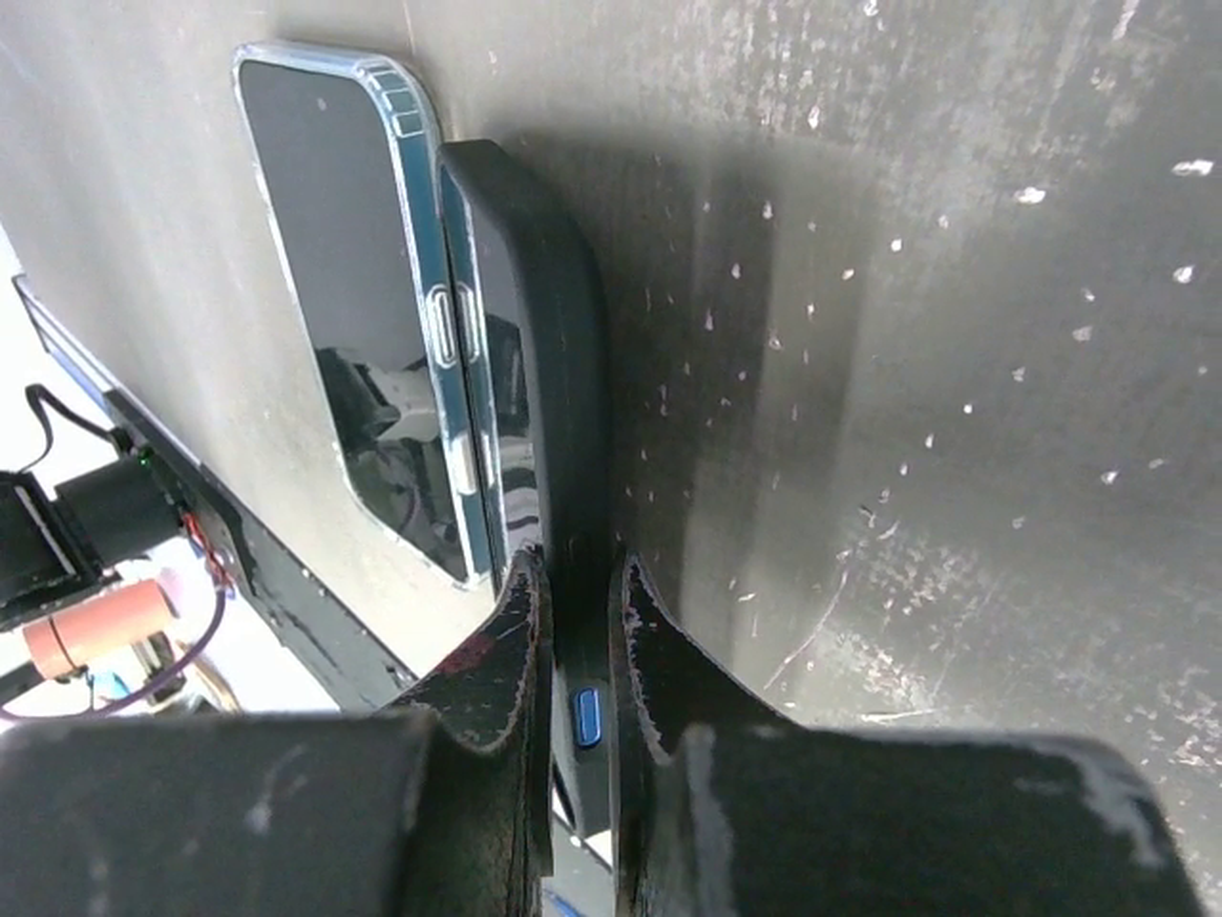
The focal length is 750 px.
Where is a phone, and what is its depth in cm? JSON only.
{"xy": [340, 125], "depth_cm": 16.5}
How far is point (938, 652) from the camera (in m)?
0.130
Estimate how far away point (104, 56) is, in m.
0.276
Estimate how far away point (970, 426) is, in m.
0.108
